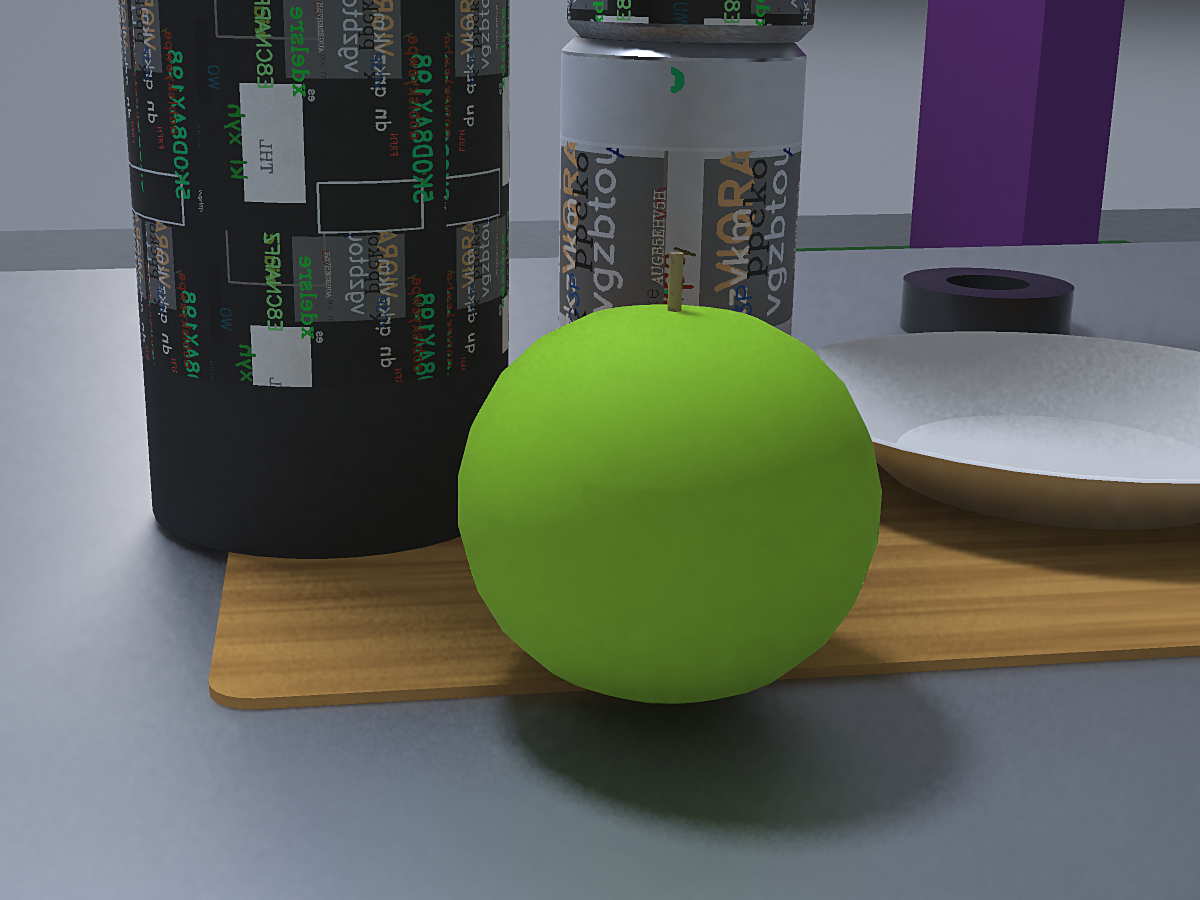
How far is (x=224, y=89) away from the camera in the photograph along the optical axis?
0.324 m

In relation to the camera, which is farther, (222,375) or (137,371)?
(137,371)

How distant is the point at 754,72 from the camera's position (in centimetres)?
44.3

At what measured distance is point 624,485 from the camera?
0.248 metres

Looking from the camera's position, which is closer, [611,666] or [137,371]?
[611,666]

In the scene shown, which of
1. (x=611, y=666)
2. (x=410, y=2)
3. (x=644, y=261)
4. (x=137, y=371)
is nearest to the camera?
(x=611, y=666)

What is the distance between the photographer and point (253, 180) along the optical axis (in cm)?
32.8

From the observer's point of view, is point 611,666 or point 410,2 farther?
point 410,2

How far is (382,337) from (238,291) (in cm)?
3.2

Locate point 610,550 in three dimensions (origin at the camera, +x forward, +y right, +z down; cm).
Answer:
(24.9, 0.2, 1.6)

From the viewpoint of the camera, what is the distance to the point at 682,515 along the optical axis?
247mm

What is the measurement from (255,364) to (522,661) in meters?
0.093

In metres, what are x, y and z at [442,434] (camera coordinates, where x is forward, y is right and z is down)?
(0.356, -0.036, -0.004)

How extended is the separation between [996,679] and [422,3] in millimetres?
181

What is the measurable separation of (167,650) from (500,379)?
3.59 inches

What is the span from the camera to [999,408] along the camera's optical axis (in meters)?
0.469

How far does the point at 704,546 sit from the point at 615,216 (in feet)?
0.739

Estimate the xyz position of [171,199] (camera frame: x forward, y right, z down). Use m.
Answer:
(0.338, -0.093, -0.054)

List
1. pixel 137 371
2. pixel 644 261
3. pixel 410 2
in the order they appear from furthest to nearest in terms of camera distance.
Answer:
pixel 137 371, pixel 644 261, pixel 410 2

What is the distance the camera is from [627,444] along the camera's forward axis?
0.249 meters

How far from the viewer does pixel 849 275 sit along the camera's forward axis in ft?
2.378

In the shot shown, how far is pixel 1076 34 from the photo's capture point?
1.907 metres

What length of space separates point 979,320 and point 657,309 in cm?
33.4
